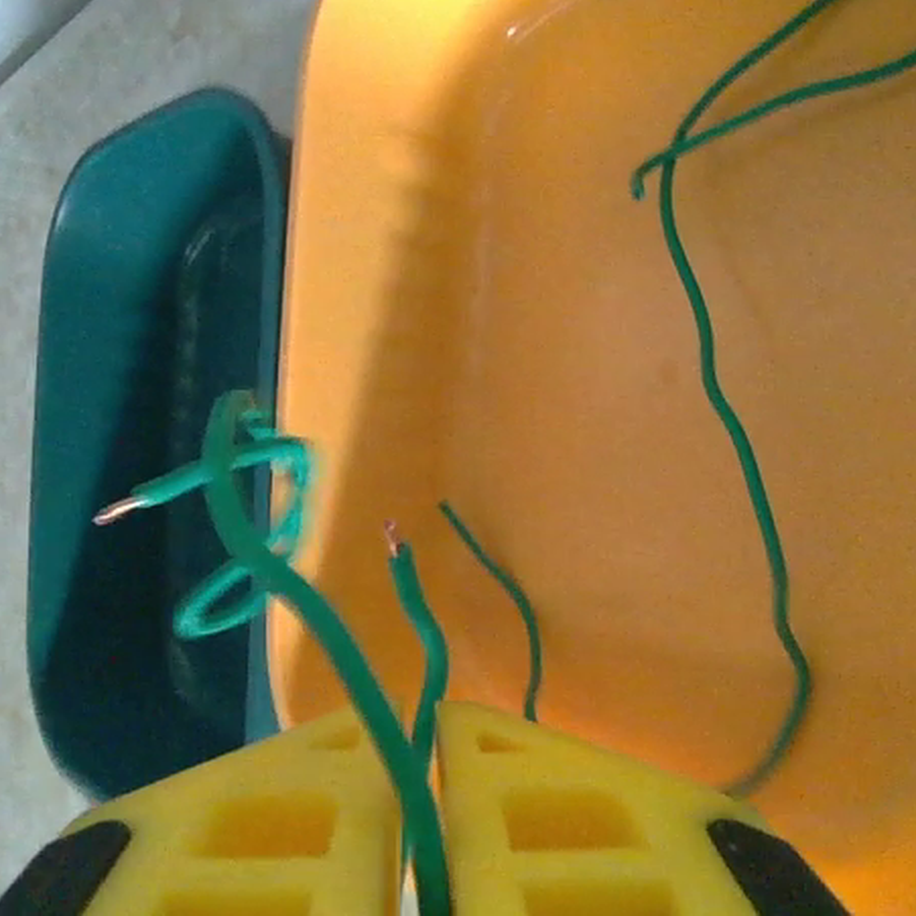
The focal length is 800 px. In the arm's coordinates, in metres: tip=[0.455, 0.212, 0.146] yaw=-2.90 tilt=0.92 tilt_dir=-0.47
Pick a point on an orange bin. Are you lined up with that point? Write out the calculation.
Orange bin: at (490, 342)
Going straight down, the gripper lands at: (805, 628)
Offset right in the picture ≈ -0.088 m
Offset up in the picture ≈ 0.079 m
Picture right, in the arm's axes = (cos(yaw), sin(yaw)) = (cos(-2.90), sin(-2.90)) = (-0.971, -0.239)
Picture up, in the arm's axes = (-sin(yaw), cos(yaw)) = (0.239, -0.971)
Move = offset right · picture right + offset up · picture up = -0.088 · (-0.971, -0.239) + 0.079 · (0.239, -0.971) = (0.104, -0.056) m
Target = tip + move = (0.455, 0.212) + (0.104, -0.056) = (0.559, 0.156) m
Distance to move = √(0.104² + (-0.056)²) = 0.118 m
Lined up (within 0.02 m)? 0.118 ≥ 0.02, so no
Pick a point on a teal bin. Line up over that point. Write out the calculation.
Teal bin: at (165, 244)
Going straight down, the gripper lands at: (805, 628)
Offset right in the picture ≈ -0.255 m
Offset up in the picture ≈ 0.145 m
Picture right, in the arm's axes = (cos(yaw), sin(yaw)) = (cos(-2.90), sin(-2.90)) = (-0.971, -0.239)
Picture up, in the arm's axes = (-sin(yaw), cos(yaw)) = (0.239, -0.971)
Move = offset right · picture right + offset up · picture up = -0.255 · (-0.971, -0.239) + 0.145 · (0.239, -0.971) = (0.282, -0.080) m
Target = tip + move = (0.455, 0.212) + (0.282, -0.080) = (0.737, 0.132) m
Distance to move = √(0.282² + (-0.080)²) = 0.293 m
Lined up before the move (within 0.02 m)? 0.293 ≥ 0.02, so no
